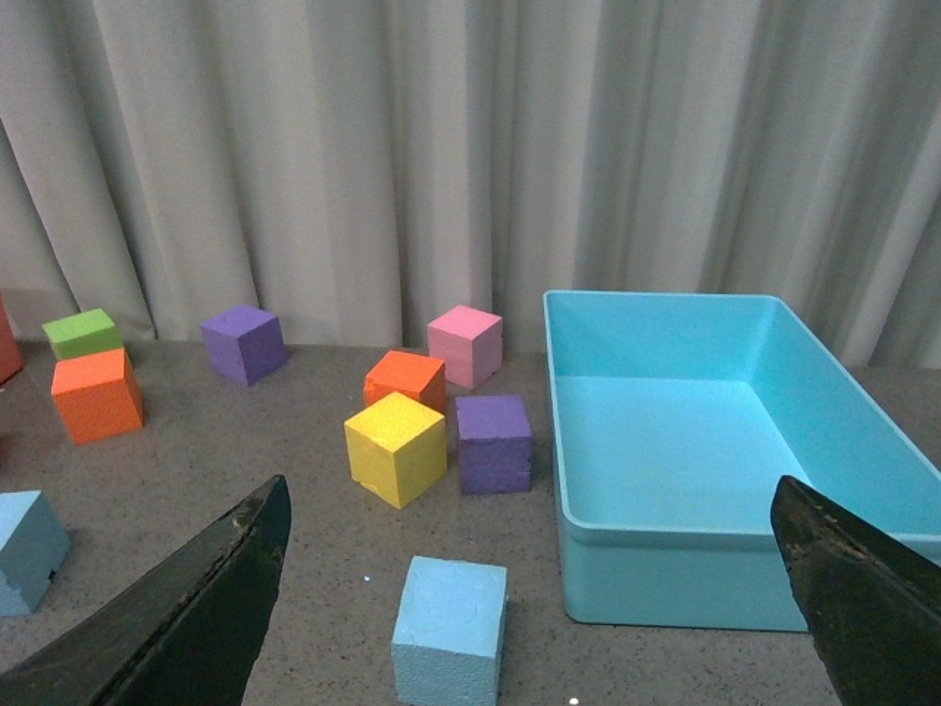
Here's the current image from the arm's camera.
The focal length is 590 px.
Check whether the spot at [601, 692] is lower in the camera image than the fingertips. Yes
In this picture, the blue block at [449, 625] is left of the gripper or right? Left
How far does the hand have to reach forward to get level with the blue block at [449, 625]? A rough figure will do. 13 cm
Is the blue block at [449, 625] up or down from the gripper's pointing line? Down
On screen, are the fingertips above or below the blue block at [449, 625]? Above
